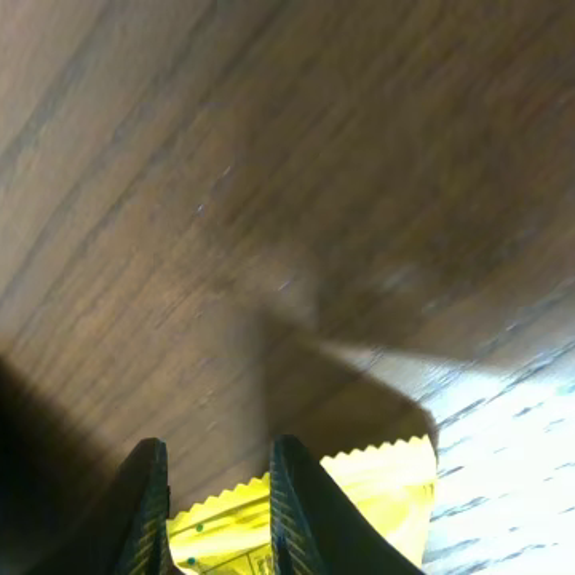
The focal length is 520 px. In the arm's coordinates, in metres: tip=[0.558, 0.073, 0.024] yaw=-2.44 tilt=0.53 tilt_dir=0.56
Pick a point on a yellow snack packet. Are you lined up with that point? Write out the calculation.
Yellow snack packet: at (385, 476)
Spot straight below the gripper: (282, 393)
Error right in the picture: about 0.026 m
Error up in the picture: about -0.008 m
Picture right, in the arm's axes = (cos(yaw), sin(yaw)) = (cos(-2.44), sin(-2.44)) = (-0.764, -0.645)
Picture up, in the arm's axes = (-sin(yaw), cos(yaw)) = (0.645, -0.764)
Move = error right * picture right + error up * picture up = 0.026 * (-0.764, -0.645) + (-0.008) * (0.645, -0.764) = (-0.025, -0.011) m
Goal = tip + move = (0.558, 0.073) + (-0.025, -0.011) = (0.533, 0.062) m
Length of the move = sqrt((-0.025)^2 + (-0.011)^2) = 0.027 m
Lined up (within 0.02 m)? 0.027 >= 0.02, so no
